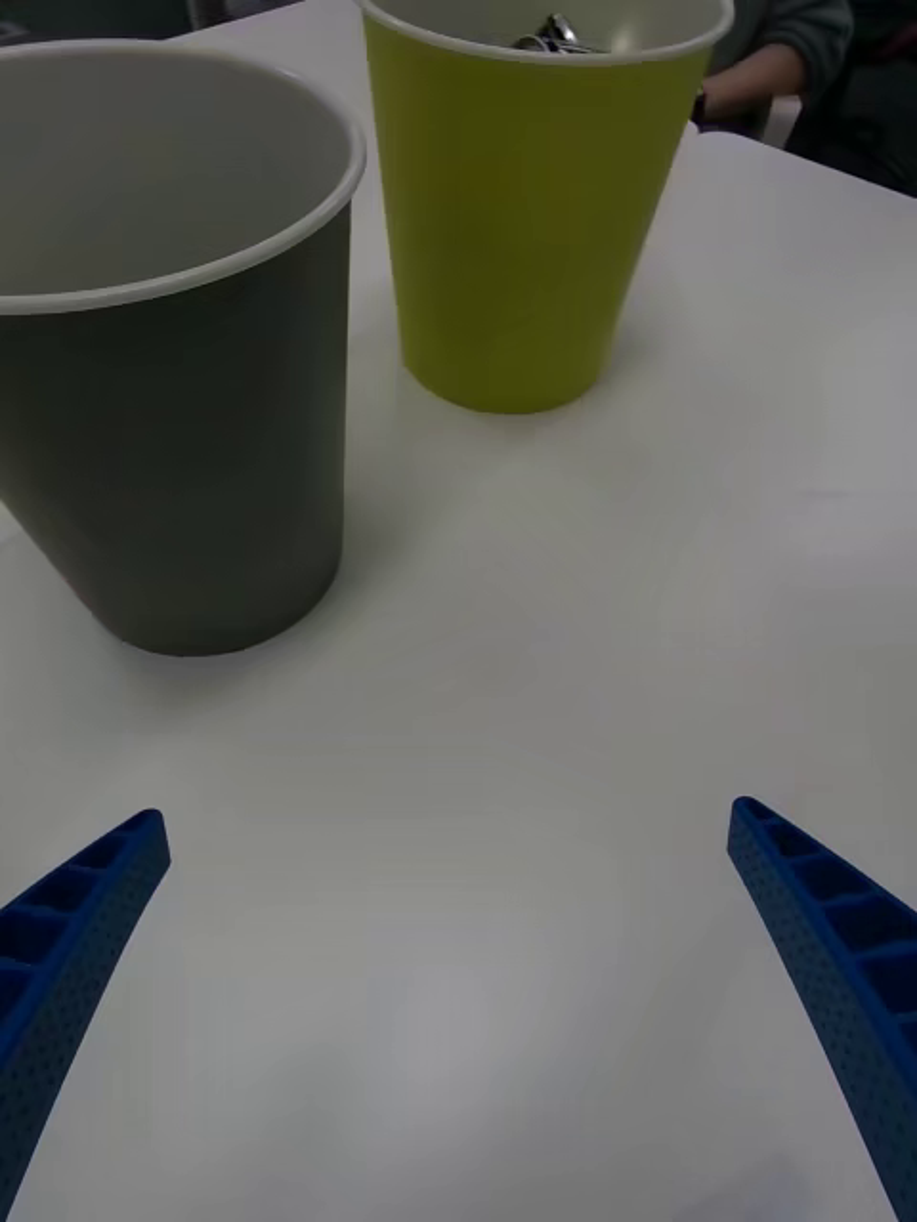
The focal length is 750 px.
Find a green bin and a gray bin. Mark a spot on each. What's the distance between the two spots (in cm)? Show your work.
Green bin: at (516, 212), depth ≈ 41.4 cm
Gray bin: at (193, 440), depth ≈ 28.4 cm
Gap in the image plane ≈ 20.5 cm
Depth gap = 41.4 − 28.4 = 13.0 cm
Straight-line distance = √(gap in the image plane² + depth gap²) = √(20.5² + 13.0²) = 24.3 cm
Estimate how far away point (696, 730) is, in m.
0.40
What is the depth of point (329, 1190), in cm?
28.5
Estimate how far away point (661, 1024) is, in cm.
32.3
